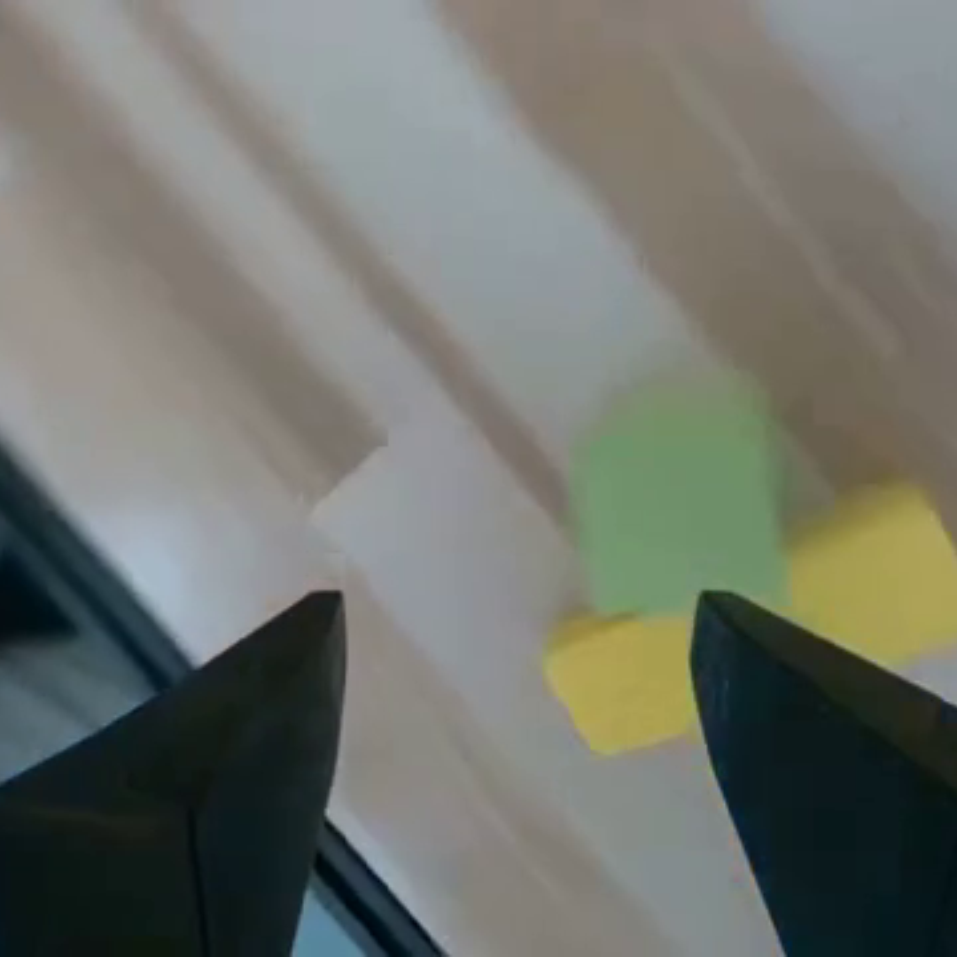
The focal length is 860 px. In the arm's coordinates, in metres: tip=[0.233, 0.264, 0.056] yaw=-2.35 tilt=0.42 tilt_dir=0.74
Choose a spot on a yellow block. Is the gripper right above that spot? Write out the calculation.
Yellow block: pixel (857, 591)
Spot straight below the gripper: (628, 484)
Gap right in the picture ≈ 0.040 m
Gap up in the picture ≈ -0.009 m
Picture right, in the arm's axes = (cos(yaw), sin(yaw)) = (cos(-2.35), sin(-2.35)) = (-0.703, -0.711)
Picture up, in the arm's axes = (-sin(yaw), cos(yaw)) = (0.711, -0.703)
Move = gap right · picture right + gap up · picture up = 0.040 · (-0.703, -0.711) + (-0.009) · (0.711, -0.703) = (-0.035, -0.022) m
Goal = tip + move = (0.233, 0.264) + (-0.035, -0.022) = (0.198, 0.242) m
Distance to move = √((-0.035)² + (-0.022)²) = 0.041 m
Lined up (within 0.02 m)? 0.041 ≥ 0.02, so no
